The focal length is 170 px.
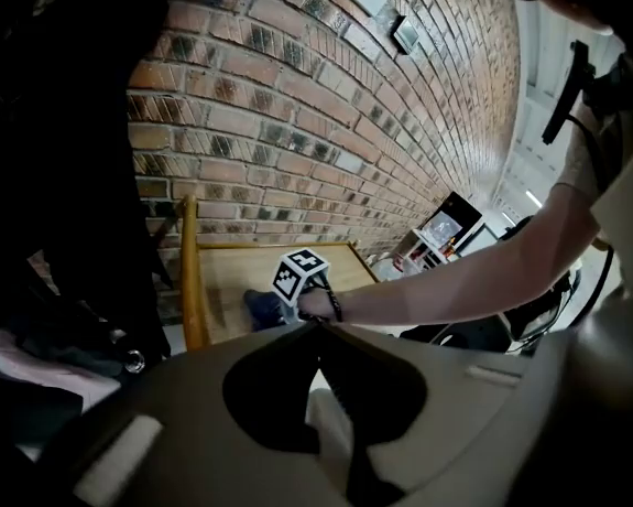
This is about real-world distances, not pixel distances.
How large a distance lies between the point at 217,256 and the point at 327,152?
1.389ft

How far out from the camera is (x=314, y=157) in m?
0.418

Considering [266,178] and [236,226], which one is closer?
[266,178]

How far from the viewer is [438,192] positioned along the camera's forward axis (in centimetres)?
103.0

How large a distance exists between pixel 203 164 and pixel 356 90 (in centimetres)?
41.2

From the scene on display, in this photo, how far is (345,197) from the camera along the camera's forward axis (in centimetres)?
61.9

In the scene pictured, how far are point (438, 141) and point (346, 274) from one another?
0.769 meters

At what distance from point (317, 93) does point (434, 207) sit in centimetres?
139.1

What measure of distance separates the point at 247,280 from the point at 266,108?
1.352 ft

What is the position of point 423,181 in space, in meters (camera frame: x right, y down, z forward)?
(0.607, -0.402, 0.801)

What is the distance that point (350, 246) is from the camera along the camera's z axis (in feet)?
2.494

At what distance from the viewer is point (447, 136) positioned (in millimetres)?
583

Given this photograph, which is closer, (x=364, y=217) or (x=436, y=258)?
(x=364, y=217)

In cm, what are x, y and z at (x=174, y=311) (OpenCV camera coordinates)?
(-67.0, 28.5, 63.0)

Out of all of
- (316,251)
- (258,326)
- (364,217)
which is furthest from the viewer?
(364,217)

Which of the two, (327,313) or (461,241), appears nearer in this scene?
(327,313)

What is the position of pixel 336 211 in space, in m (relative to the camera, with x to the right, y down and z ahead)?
(0.080, -0.171, 0.653)

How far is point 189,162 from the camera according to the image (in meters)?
0.278

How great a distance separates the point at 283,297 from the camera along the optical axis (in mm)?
300

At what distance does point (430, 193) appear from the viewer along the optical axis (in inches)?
38.45

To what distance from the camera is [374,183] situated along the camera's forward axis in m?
0.631

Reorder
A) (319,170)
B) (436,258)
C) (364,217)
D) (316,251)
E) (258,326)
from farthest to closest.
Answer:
(436,258) > (364,217) > (316,251) > (319,170) > (258,326)

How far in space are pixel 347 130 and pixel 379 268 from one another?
111.3 centimetres
